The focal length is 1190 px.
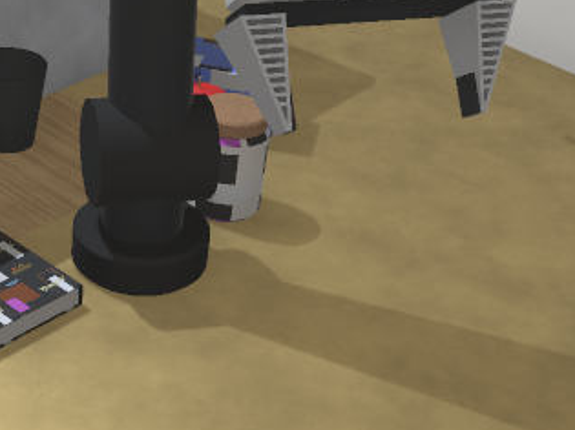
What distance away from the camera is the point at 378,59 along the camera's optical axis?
1.352 m

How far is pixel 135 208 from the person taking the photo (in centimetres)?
89.1

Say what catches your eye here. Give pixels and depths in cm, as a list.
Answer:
- jar [238, 159]: 97.8 cm
- cup [8, 97]: 102.8 cm

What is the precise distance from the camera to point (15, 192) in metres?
1.012

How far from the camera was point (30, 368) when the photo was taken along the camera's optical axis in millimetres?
821

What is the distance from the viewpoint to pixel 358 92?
127.2 cm

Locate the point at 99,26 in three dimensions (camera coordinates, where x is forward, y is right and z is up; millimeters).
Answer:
(1201, -193, 194)

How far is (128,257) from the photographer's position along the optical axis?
892 millimetres

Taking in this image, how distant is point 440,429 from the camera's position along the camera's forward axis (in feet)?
2.727

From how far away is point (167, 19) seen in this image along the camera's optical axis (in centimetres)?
83.1
